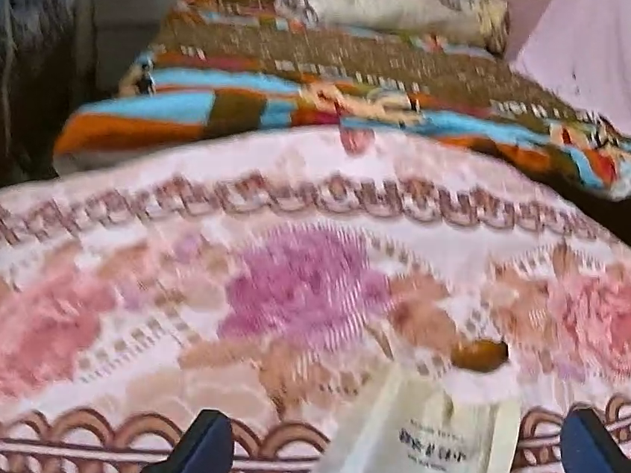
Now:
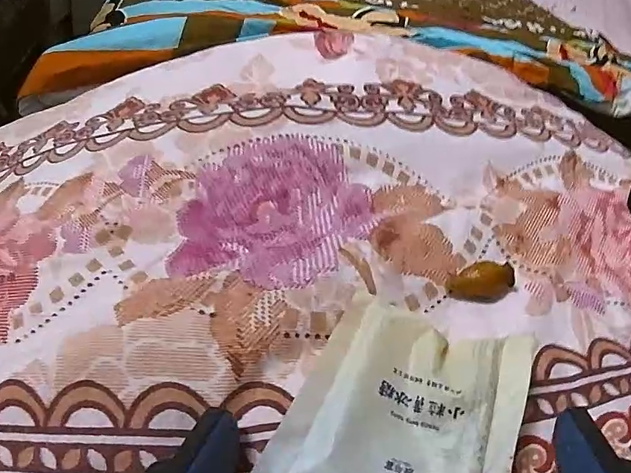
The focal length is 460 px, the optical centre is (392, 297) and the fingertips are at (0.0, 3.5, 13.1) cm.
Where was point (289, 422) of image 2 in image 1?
[327, 457]
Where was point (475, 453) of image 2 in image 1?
out of view
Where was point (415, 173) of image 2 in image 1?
[425, 262]
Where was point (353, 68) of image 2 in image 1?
[374, 165]
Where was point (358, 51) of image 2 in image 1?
[378, 148]
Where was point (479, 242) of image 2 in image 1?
[478, 322]
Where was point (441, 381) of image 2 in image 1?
[449, 431]
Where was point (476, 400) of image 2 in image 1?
[476, 448]
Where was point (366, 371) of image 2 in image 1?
[389, 421]
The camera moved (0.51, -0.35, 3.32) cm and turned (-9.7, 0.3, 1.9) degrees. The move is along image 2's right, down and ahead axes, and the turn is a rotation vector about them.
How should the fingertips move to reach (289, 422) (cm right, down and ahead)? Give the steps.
Match in image 1: (327, 457)
Lens distortion: too large to triangulate
Depth ≈ 10.8 cm
Right of the camera ≈ -2.5 cm
Down from the camera ≈ 3.1 cm
Offset = (right, down, depth) - fingertips = (-2.5, 3.1, 10.8) - (0.0, 3.5, 13.1) = (-2.5, -0.4, -2.3) cm
Between the fingers? maybe
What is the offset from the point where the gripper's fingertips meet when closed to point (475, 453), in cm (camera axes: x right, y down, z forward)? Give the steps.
Match in image 1: out of view, so can't triangulate
Depth ≈ 11.2 cm
Right of the camera ≈ 2.1 cm
Down from the camera ≈ 4.0 cm
Offset = (right, down, depth) - fingertips = (2.1, 4.0, 11.2) - (0.0, 3.5, 13.1) = (2.1, 0.5, -1.9) cm
Between the fingers? maybe
